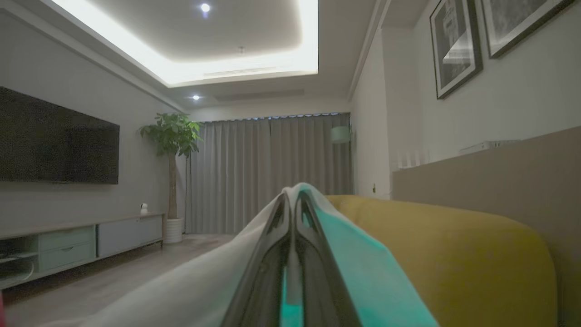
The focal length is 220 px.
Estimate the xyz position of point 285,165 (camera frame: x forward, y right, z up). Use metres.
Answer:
(3.934, -0.093, 0.289)

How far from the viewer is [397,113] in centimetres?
188.1

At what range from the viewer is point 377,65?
2.15m

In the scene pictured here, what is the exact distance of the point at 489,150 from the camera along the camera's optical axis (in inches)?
29.58

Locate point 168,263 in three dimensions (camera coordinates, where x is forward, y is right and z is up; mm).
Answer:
(2358, -1304, -877)

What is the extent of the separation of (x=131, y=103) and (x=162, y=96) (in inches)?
24.55

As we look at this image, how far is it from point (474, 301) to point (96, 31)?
3.59 meters

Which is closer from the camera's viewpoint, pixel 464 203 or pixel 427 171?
pixel 464 203

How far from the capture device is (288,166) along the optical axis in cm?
392.9

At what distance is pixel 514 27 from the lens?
0.89m

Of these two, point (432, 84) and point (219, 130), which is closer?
point (432, 84)

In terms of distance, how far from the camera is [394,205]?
108.2 cm

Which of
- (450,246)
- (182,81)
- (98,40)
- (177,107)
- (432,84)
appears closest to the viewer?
(450,246)

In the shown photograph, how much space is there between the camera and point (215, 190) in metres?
4.04

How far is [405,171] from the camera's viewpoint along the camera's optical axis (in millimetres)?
1527

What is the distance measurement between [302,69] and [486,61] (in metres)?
2.36

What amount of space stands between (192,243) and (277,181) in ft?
5.43

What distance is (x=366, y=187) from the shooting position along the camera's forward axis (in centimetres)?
270.2

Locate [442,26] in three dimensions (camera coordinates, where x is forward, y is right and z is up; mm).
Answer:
(1428, 1009, 1026)

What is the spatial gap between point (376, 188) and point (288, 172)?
1889 millimetres

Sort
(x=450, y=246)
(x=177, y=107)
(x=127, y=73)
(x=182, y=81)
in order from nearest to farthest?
(x=450, y=246), (x=127, y=73), (x=182, y=81), (x=177, y=107)

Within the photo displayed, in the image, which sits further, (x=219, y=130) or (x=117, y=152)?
(x=219, y=130)

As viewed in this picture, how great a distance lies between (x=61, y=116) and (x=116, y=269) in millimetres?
1548
